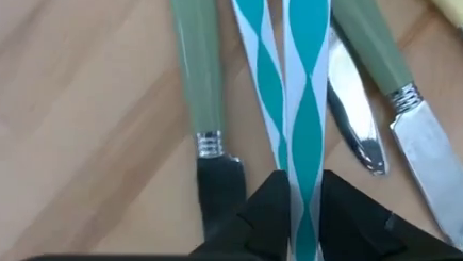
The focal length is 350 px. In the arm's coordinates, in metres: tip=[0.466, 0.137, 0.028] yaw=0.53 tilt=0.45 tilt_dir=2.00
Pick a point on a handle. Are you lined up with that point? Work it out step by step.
Handle: pixel (302, 160)
Going straight down, the gripper lands at: (294, 177)
Offset right in the image ~ -0.003 m
Offset up in the image ~ 0.007 m
Image right, in the arm's axes = (cos(yaw), sin(yaw)) = (cos(0.53), sin(0.53)) = (0.863, 0.506)
Image up, in the arm's axes = (-sin(yaw), cos(yaw)) = (-0.506, 0.863)
Move = offset right * image right + offset up * image up = -0.003 * (0.863, 0.506) + 0.007 * (-0.506, 0.863) = (-0.006, 0.005) m
Goal = tip + move = (0.466, 0.137) + (-0.006, 0.005) = (0.460, 0.142) m
Distance to move = sqrt((-0.006)**2 + 0.005**2) = 0.008 m
Lined up (within 0.02 m)? 0.008 < 0.02, so yes
